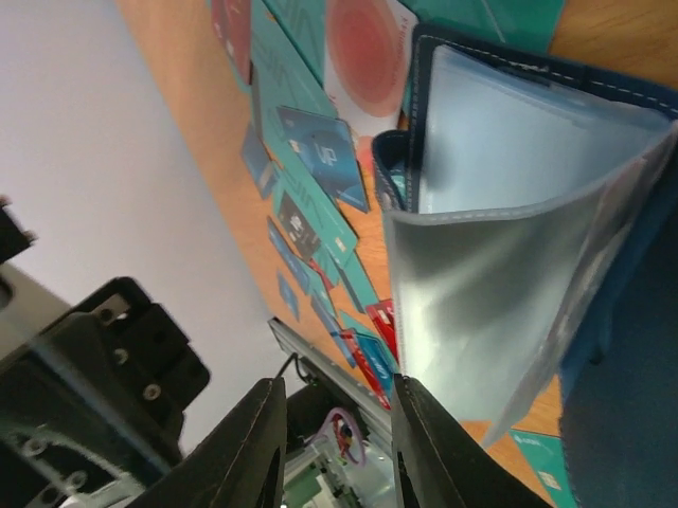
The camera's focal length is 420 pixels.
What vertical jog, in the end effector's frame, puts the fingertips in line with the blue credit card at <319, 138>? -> up by 0.026 metres
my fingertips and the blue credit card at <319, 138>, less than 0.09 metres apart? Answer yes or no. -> no
